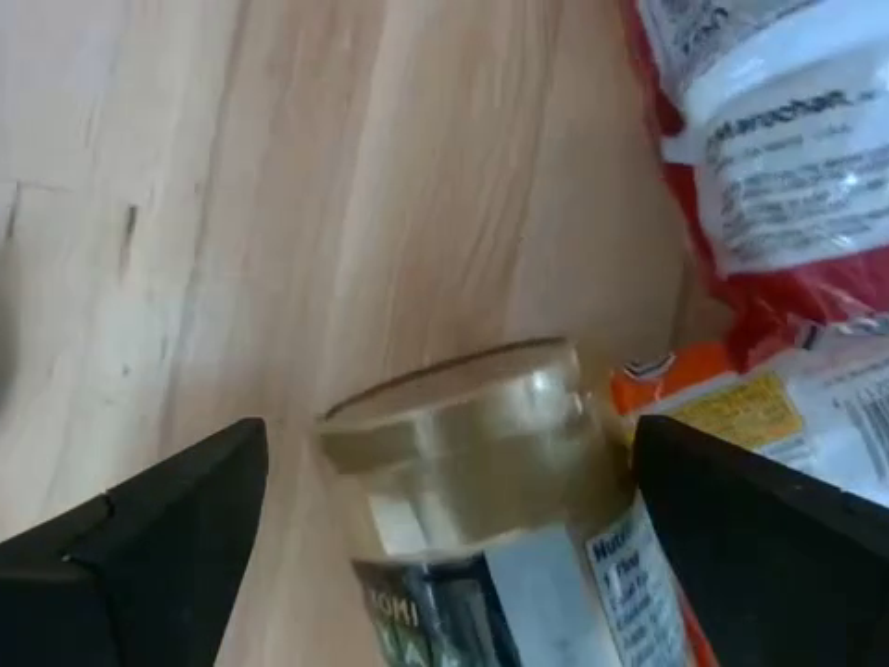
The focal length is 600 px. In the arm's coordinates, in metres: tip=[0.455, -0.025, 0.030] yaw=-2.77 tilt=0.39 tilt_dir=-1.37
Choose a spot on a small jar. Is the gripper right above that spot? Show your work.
Small jar: pixel (510, 566)
Where the gripper would land: (461, 444)
Gap right in the picture ≈ 0.005 m
Gap up in the picture ≈ -0.017 m
Picture right, in the arm's axes = (cos(yaw), sin(yaw)) = (cos(-2.77), sin(-2.77)) = (-0.932, -0.363)
Picture up, in the arm's axes = (-sin(yaw), cos(yaw)) = (0.363, -0.932)
Move = gap right × picture right + gap up × picture up = 0.005 × (-0.932, -0.363) + (-0.017) × (0.363, -0.932) = (-0.011, 0.014) m
New position = tip + move = (0.455, -0.025) + (-0.011, 0.014) = (0.444, -0.011) m
Length of the move = √((-0.011)² + 0.014²) = 0.018 m
Lined up (within 0.02 m)? 0.018 < 0.02, so yes
